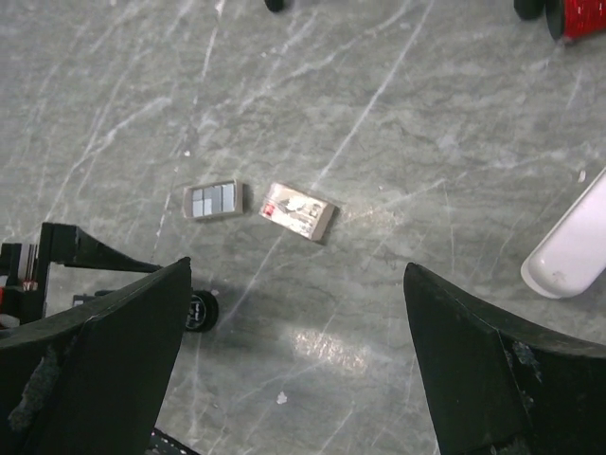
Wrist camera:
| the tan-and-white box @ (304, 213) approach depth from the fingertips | 11.3cm |
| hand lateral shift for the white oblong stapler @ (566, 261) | Right: 13.8cm |
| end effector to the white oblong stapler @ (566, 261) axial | 2.7cm |
